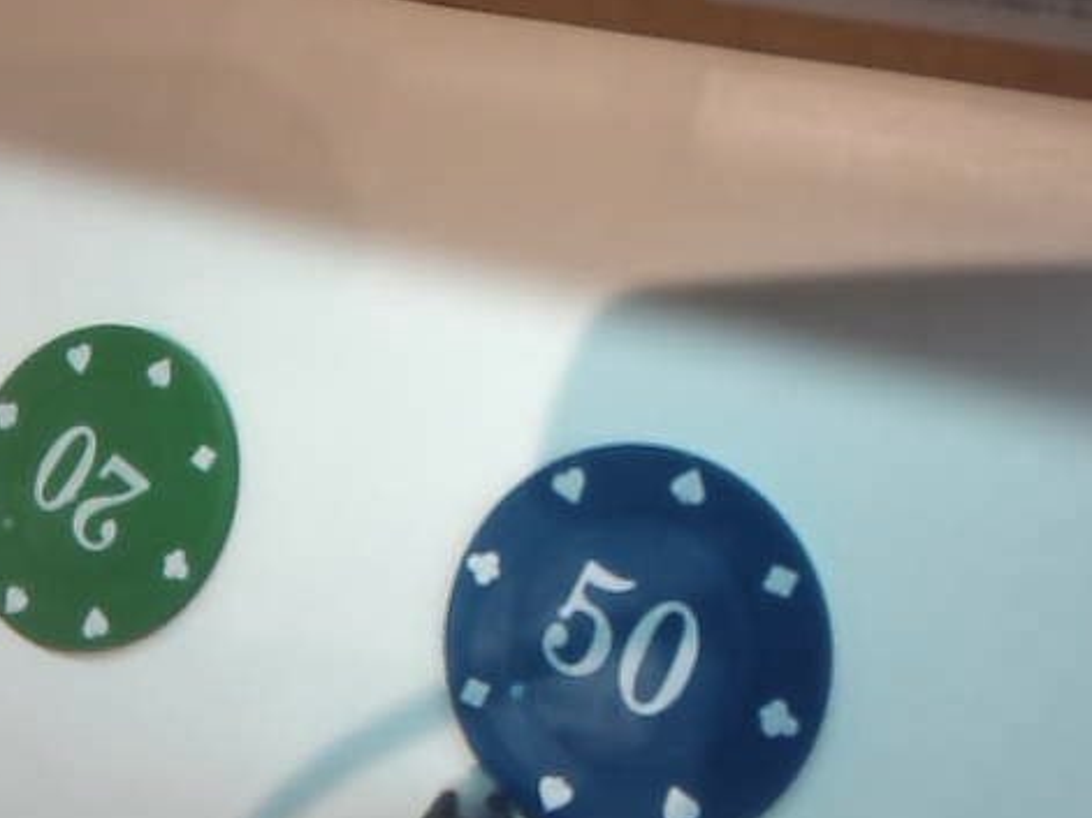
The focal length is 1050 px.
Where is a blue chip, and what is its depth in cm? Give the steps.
Position in the image: (636, 643)
Edge pixels: (446, 651), (828, 651)
Span in the image = 828 - 446 = 382 px
Physical span ≈ 3.8 cm
Depth = focal length · physical span / span in the image = 1050 · 3.8 / 382 = 10.4 cm
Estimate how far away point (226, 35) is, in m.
0.131
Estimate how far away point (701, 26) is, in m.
0.108
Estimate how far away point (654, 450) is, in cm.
10.6
